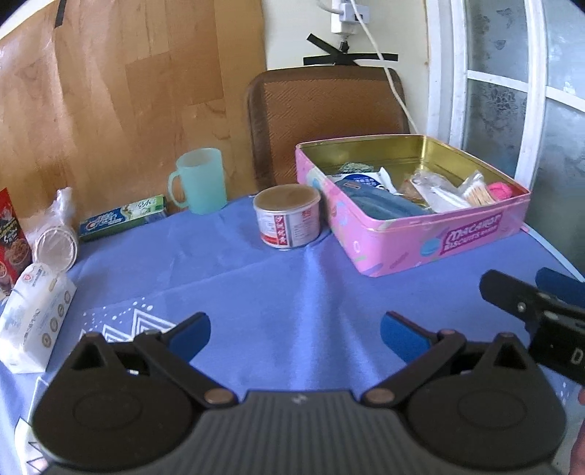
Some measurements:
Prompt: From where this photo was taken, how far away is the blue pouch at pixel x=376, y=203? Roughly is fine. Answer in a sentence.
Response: I'd say 34 centimetres.

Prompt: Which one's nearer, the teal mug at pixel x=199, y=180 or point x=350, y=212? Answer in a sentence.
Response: It's point x=350, y=212.

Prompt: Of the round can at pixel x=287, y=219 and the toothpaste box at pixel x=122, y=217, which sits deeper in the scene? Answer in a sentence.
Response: It would be the toothpaste box.

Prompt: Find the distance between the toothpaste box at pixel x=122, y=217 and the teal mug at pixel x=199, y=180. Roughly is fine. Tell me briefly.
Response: About 18 centimetres apart.

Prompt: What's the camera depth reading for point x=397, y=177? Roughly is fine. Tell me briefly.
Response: 52 centimetres from the camera.

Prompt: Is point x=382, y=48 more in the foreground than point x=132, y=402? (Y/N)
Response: N

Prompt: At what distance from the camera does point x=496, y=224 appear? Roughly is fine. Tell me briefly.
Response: Roughly 29 centimetres.

